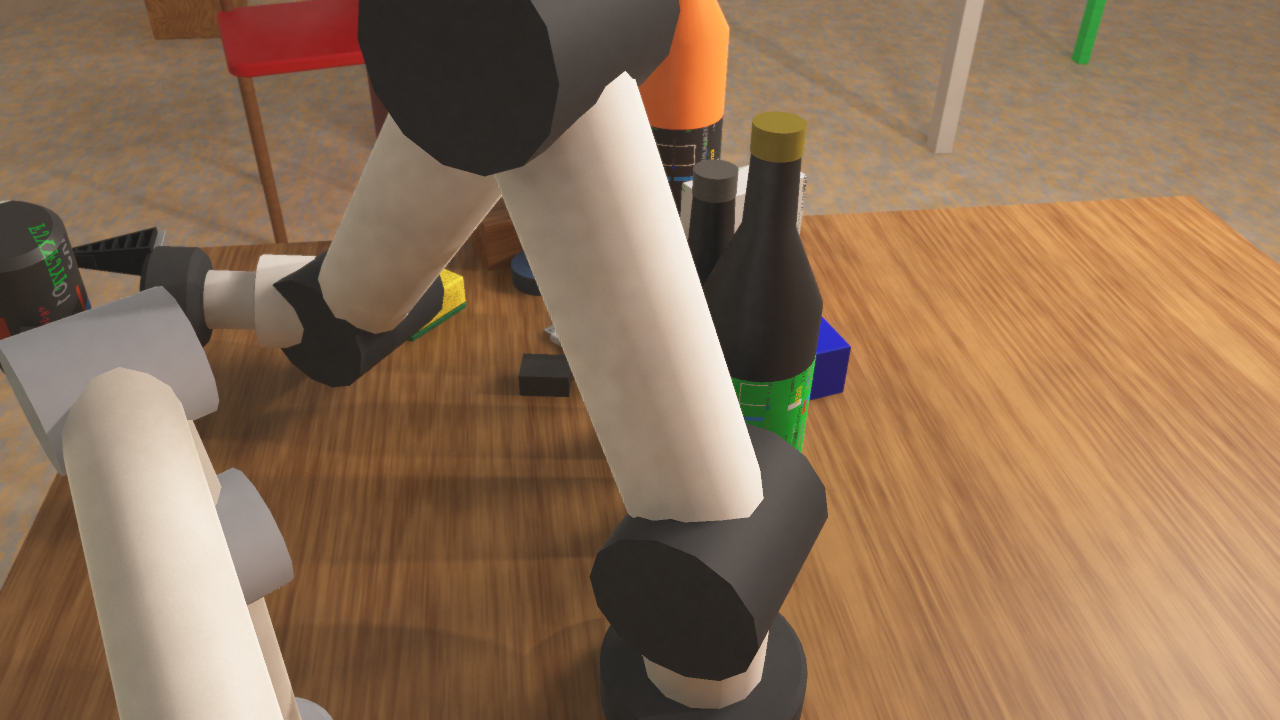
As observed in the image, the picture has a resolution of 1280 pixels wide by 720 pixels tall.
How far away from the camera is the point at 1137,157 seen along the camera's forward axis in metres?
2.912

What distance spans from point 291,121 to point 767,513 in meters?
2.872

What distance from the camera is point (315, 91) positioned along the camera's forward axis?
3.215 m

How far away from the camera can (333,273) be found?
2.193ft

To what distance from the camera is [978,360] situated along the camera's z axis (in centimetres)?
88.5

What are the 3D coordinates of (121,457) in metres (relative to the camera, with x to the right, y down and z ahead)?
(-0.187, 0.035, 0.361)

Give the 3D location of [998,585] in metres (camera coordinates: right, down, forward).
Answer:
(0.243, 0.153, 0.676)

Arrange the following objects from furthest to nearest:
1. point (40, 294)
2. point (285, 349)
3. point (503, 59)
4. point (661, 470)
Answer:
point (285, 349) → point (40, 294) → point (661, 470) → point (503, 59)

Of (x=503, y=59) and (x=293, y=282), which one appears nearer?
(x=503, y=59)

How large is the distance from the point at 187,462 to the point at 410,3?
19.1cm

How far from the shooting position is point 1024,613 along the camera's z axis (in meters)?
0.658

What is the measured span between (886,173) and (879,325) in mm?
1990

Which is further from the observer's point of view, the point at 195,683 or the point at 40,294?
the point at 40,294

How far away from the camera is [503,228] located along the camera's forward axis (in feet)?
3.192

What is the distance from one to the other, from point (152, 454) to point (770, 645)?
0.366m

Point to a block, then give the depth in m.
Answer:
(545, 375), 0.823 m

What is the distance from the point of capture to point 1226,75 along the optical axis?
3.470 m

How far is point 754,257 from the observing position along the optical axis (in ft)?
1.897
